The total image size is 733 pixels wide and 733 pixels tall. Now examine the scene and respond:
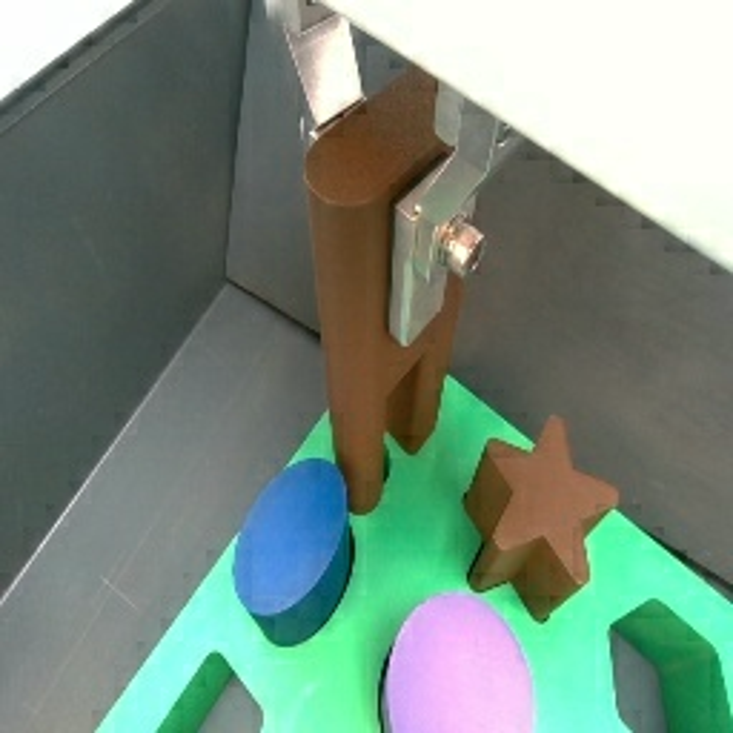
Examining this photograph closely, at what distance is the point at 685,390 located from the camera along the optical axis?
0.248 m

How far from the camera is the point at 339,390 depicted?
0.507 feet

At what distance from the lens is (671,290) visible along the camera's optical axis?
24.4 centimetres

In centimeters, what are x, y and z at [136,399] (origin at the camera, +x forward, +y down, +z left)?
(31.1, 1.7, 15.5)

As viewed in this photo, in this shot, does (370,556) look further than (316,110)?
Yes

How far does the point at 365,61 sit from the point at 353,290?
21.8cm

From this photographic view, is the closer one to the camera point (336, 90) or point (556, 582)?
point (336, 90)

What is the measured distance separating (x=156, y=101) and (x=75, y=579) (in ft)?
0.741

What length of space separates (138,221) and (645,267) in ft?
1.012

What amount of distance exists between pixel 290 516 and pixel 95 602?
0.160 m

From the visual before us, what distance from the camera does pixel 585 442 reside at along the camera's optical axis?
0.890 ft

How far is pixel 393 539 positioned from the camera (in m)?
0.222

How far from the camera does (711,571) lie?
25.5 centimetres

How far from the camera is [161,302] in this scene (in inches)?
12.40

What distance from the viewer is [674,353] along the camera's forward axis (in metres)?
0.248

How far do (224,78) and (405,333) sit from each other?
0.868 ft

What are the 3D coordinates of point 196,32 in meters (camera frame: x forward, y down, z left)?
(0.294, -0.166, 0.108)

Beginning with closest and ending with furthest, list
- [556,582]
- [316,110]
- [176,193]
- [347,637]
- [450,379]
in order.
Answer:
[316,110], [556,582], [347,637], [450,379], [176,193]

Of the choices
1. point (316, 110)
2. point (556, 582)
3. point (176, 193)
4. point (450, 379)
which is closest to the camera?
point (316, 110)

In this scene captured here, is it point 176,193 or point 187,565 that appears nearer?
point 187,565

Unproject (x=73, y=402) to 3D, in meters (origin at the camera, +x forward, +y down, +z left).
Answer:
(0.275, 0.017, 0.177)

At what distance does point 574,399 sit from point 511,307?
0.185ft

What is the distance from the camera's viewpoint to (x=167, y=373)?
32.4 centimetres
